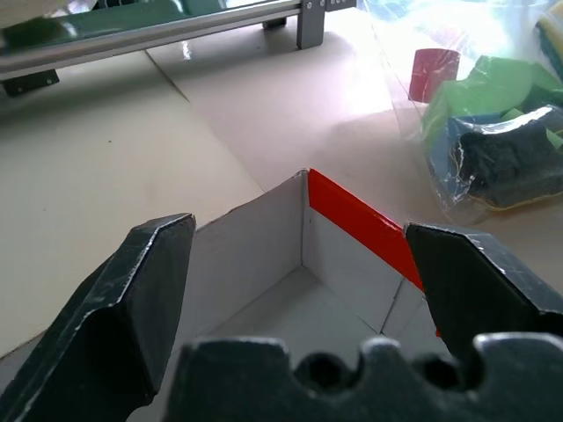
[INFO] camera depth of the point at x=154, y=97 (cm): 39
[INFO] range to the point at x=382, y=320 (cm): 20
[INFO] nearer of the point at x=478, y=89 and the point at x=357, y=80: point at x=478, y=89
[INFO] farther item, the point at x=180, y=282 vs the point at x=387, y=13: point at x=387, y=13
